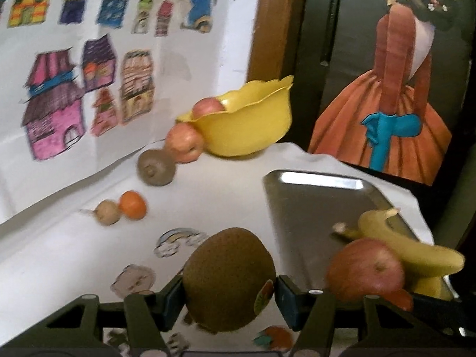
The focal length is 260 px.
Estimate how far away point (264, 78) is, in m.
0.544
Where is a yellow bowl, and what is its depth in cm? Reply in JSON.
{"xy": [256, 119], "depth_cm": 38.1}
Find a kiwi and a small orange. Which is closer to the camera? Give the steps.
Kiwi: pixel (224, 274), depth: about 13.1 cm
Small orange: pixel (131, 203), depth: about 26.8 cm
Depths: 13.1 < 26.8
Closer: kiwi
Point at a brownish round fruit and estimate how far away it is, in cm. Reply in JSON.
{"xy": [365, 268], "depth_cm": 18.7}
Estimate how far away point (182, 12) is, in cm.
33.0
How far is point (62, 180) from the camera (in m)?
0.242
